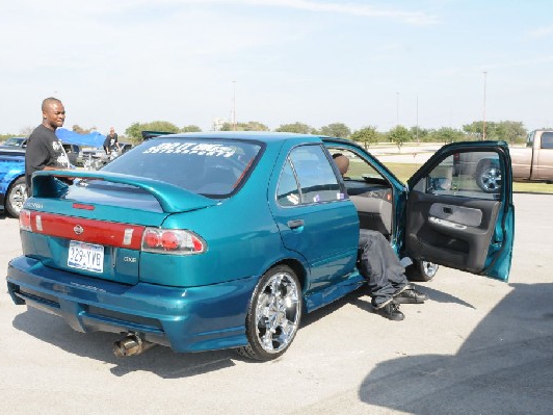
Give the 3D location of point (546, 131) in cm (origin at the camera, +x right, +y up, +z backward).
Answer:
(821, 231, -1841)

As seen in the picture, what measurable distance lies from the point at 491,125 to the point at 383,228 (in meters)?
72.2

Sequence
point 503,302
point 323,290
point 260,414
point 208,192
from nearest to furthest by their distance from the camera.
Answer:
point 260,414 → point 208,192 → point 323,290 → point 503,302

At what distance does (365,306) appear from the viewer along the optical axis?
5.63m

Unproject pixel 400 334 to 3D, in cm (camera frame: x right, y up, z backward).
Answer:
(100, -102, -483)

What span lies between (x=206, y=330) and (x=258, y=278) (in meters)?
0.51

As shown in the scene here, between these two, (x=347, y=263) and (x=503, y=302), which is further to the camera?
(x=503, y=302)

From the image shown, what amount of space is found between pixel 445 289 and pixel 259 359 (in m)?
2.98

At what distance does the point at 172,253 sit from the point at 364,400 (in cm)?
142

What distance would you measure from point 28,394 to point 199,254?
1.31 metres

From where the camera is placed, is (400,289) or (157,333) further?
(400,289)

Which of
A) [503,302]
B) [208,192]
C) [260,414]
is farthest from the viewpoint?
[503,302]

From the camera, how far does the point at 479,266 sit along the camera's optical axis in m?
5.20

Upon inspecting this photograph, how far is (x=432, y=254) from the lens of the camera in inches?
217

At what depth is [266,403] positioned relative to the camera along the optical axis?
3.49 m

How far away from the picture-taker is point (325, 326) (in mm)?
4969

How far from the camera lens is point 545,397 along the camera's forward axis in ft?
12.0

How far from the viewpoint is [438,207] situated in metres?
5.47

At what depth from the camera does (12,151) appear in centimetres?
1179

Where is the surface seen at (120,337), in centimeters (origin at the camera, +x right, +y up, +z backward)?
(-119, -99, -455)

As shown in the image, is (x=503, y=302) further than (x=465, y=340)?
Yes

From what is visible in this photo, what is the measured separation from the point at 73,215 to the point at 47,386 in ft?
3.42

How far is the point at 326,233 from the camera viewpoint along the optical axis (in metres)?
4.57
